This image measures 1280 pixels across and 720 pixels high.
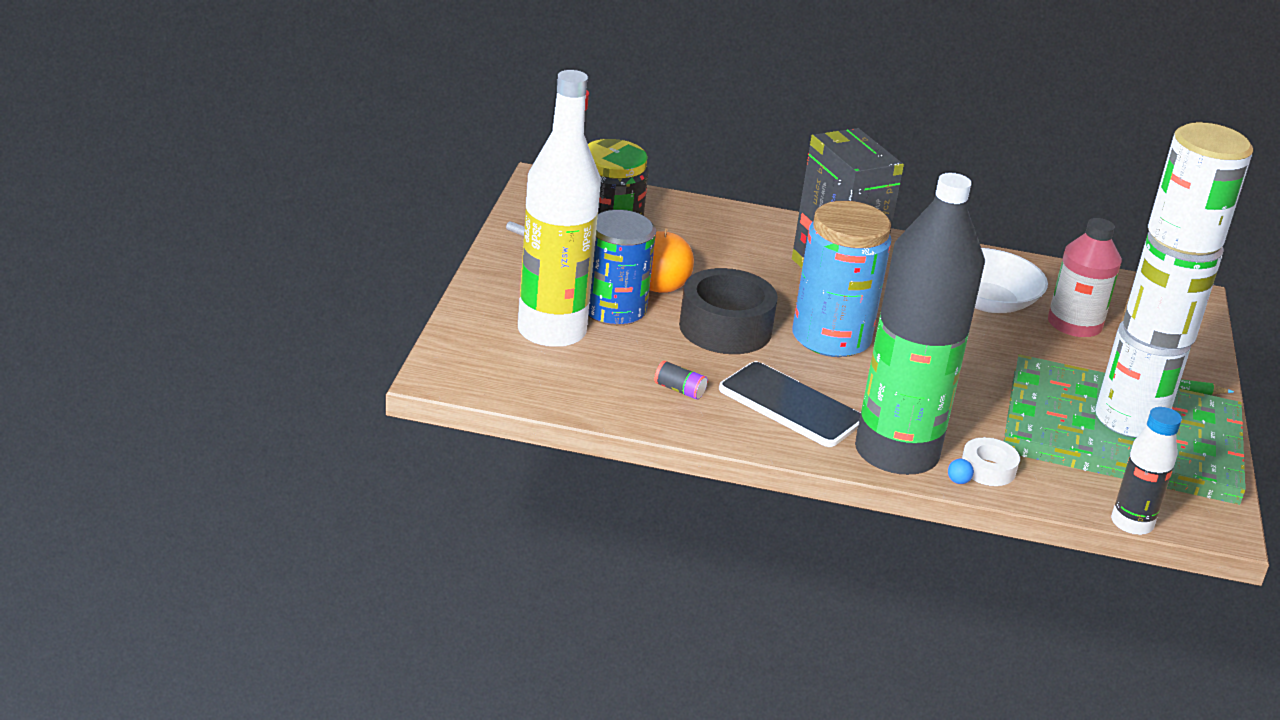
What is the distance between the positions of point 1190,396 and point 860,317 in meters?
0.37

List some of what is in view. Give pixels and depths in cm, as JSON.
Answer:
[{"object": "jar", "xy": [842, 278], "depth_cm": 192.7}, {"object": "can", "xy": [1169, 296], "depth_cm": 177.9}]

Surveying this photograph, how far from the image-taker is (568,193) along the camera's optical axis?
6.075 ft

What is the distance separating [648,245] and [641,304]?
0.07m

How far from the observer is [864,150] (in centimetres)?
205.0

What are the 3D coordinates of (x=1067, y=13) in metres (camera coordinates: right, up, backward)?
(1.106, 0.897, -4.663)

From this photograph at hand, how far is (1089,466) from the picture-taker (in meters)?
1.85

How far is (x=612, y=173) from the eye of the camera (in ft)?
6.93

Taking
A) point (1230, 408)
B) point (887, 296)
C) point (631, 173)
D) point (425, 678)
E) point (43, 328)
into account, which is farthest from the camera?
point (43, 328)

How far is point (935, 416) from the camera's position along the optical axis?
1784 mm

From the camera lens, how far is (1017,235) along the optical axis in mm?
3615

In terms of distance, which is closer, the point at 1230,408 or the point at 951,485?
the point at 951,485

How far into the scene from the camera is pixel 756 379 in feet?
6.30

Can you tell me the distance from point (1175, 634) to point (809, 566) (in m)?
0.54

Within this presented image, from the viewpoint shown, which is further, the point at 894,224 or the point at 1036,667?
the point at 894,224

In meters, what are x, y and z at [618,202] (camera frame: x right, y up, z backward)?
(-0.025, 0.186, -2.131)

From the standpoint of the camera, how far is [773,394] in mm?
1900

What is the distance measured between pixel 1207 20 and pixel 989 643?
2.69 meters
